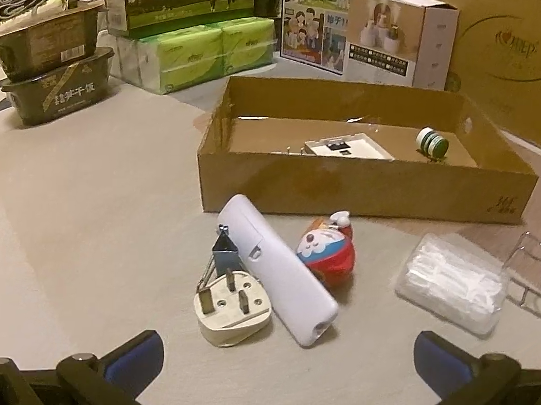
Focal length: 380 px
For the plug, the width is 5.3 centimetres.
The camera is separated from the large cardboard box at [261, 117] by 51.0 centimetres.
